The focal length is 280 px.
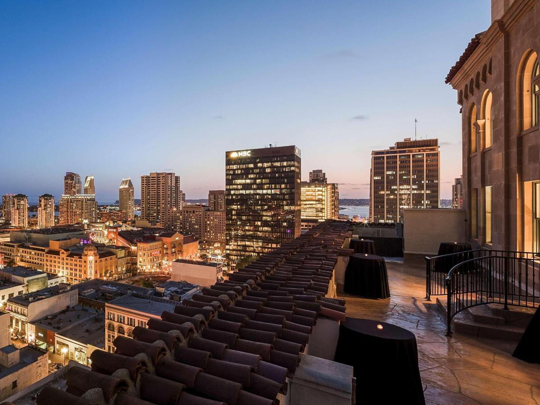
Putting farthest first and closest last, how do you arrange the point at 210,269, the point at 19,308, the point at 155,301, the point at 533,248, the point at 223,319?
the point at 210,269 → the point at 19,308 → the point at 155,301 → the point at 533,248 → the point at 223,319

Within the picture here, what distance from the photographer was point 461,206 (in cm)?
1389

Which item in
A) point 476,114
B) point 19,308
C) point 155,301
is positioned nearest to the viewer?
point 476,114

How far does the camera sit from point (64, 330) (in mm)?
34131

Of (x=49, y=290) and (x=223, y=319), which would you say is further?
(x=49, y=290)

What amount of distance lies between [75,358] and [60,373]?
32161 mm

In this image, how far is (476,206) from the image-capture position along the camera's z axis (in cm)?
1174

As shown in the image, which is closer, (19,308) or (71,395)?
(71,395)

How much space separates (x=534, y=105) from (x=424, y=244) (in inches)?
275

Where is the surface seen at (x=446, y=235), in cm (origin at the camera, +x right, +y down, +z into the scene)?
(821, 155, 1267)

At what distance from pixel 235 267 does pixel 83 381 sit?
237 ft

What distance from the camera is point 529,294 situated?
646 centimetres

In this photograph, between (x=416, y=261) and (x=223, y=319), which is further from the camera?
(x=416, y=261)

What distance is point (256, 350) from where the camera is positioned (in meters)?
2.80

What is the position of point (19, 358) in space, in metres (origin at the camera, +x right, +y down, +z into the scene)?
(-21.16, 13.29, 25.14)

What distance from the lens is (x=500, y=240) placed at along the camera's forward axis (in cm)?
868

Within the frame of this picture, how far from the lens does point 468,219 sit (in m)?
12.1

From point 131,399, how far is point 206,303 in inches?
77.2

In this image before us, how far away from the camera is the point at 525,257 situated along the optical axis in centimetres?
794

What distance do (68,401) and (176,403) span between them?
0.65m

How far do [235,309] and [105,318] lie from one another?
34.5m

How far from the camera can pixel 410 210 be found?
13.1 meters

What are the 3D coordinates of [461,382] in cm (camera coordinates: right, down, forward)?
(278, 261, 395)
